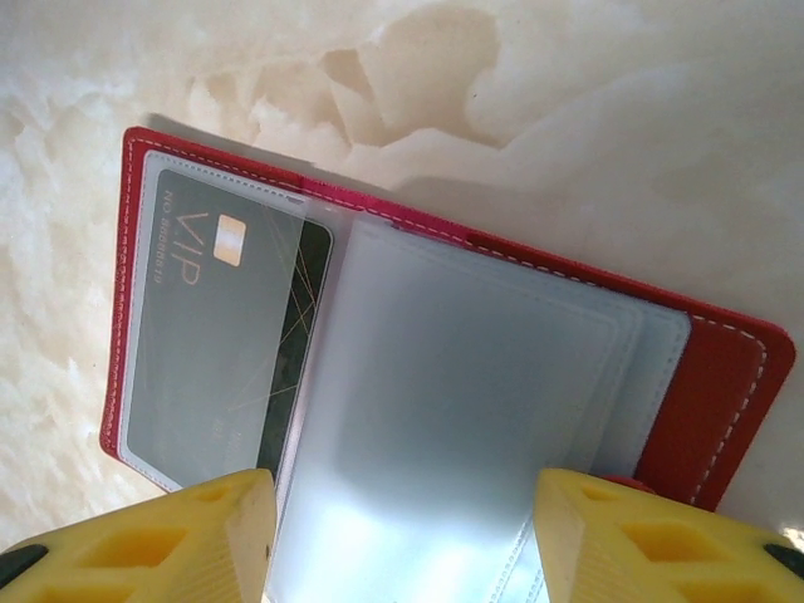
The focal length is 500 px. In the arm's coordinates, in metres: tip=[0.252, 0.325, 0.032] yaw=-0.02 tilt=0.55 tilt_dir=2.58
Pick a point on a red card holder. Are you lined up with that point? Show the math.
Red card holder: pixel (738, 357)
Going straight down, the gripper lands at: (434, 462)
Error right in the picture ≈ 0.053 m
Error up in the picture ≈ 0.028 m
Picture right, in the arm's axes = (cos(yaw), sin(yaw)) = (cos(-0.02), sin(-0.02)) = (1.000, -0.020)
Picture up, in the arm's axes = (-sin(yaw), cos(yaw)) = (0.020, 1.000)
Move = error right × picture right + error up × picture up = 0.053 × (1.000, -0.020) + 0.028 × (0.020, 1.000) = (0.054, 0.027) m
Goal = tip + move = (0.252, 0.325) + (0.054, 0.027) = (0.306, 0.352) m
Length of the move = √(0.054² + 0.027²) = 0.060 m
Lined up (within 0.02 m)? 0.060 ≥ 0.02, so no
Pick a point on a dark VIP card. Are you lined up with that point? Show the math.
Dark VIP card: pixel (235, 270)
Going straight down, the gripper lands at: (434, 462)
Error right in the picture ≈ -0.052 m
Error up in the picture ≈ 0.039 m
Picture right, in the arm's axes = (cos(yaw), sin(yaw)) = (cos(-0.02), sin(-0.02)) = (1.000, -0.020)
Picture up, in the arm's axes = (-sin(yaw), cos(yaw)) = (0.020, 1.000)
Move = error right × picture right + error up × picture up = -0.052 × (1.000, -0.020) + 0.039 × (0.020, 1.000) = (-0.051, 0.040) m
Goal = tip + move = (0.252, 0.325) + (-0.051, 0.040) = (0.201, 0.365) m
Length of the move = √((-0.051)² + 0.040²) = 0.065 m
Lined up (within 0.02 m)? 0.065 ≥ 0.02, so no
